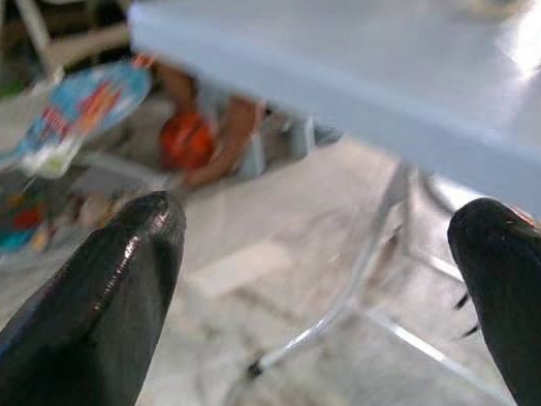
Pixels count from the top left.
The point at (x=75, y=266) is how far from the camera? 6.9 centimeters
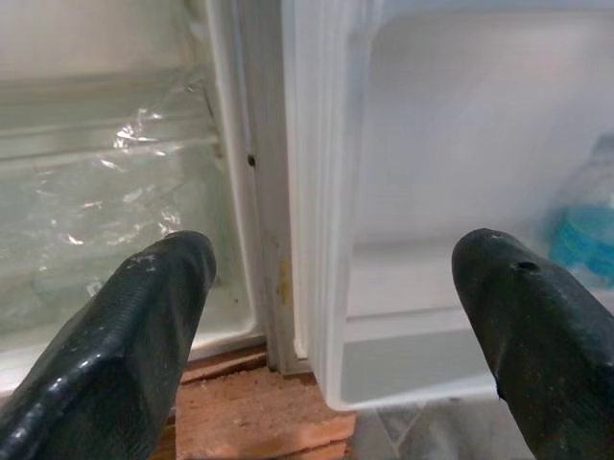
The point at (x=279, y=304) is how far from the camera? 38.7 centimeters
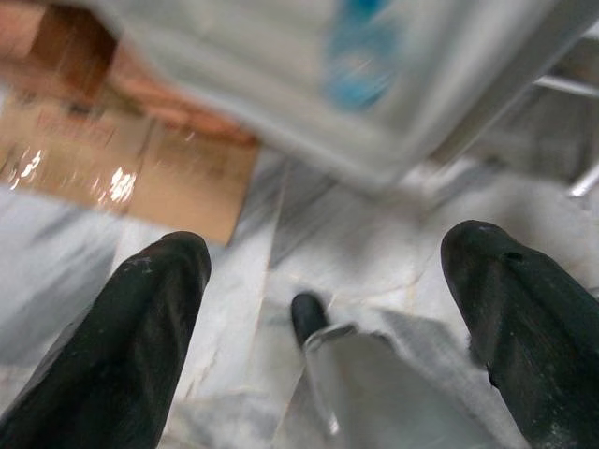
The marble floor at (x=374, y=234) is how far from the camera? 71.2 centimeters
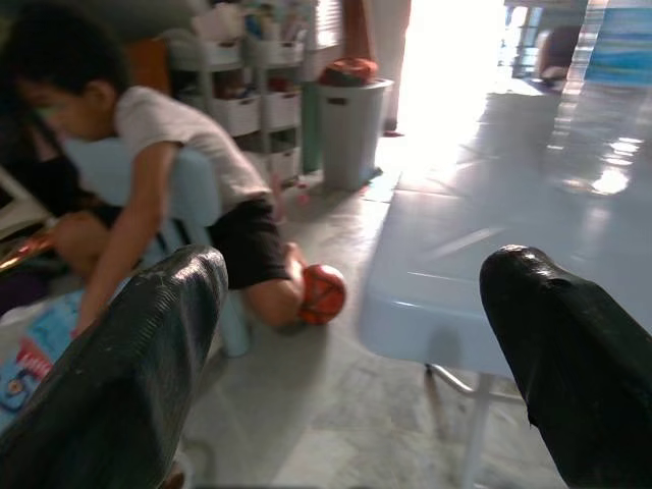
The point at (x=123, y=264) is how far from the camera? 74.7 centimeters
